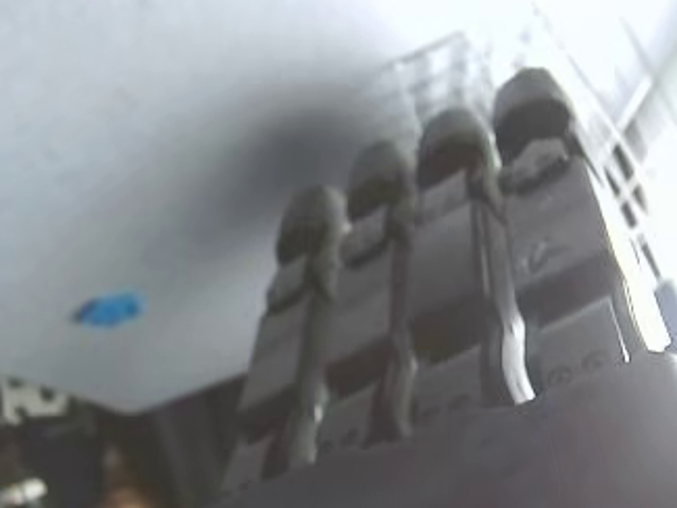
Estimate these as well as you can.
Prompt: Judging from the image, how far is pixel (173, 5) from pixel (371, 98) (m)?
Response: As the crow flies, pixel (173, 5) to pixel (371, 98) is 0.160 metres.

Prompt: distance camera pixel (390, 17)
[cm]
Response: The depth of pixel (390, 17) is 37.9 centimetres.

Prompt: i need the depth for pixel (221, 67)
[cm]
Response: Pixel (221, 67) is at a depth of 36.0 centimetres.

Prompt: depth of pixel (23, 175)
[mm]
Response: Pixel (23, 175) lies at roughly 376 millimetres from the camera.

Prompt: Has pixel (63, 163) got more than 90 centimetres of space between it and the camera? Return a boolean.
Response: False

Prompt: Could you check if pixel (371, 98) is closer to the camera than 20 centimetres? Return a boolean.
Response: False

